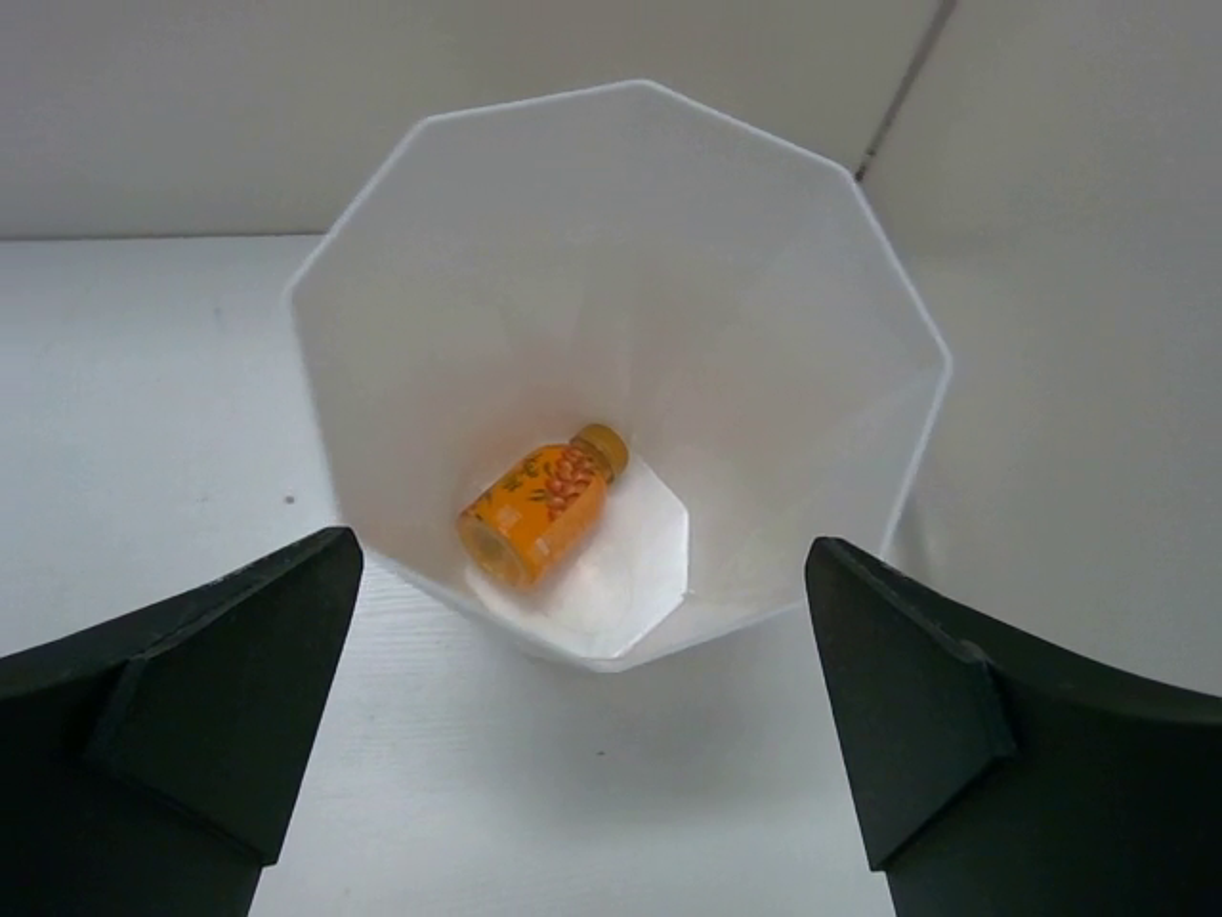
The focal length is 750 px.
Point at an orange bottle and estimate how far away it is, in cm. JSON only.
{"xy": [543, 505], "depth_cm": 43.7}
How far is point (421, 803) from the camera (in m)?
0.456
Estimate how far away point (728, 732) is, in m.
0.489
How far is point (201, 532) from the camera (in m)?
0.501
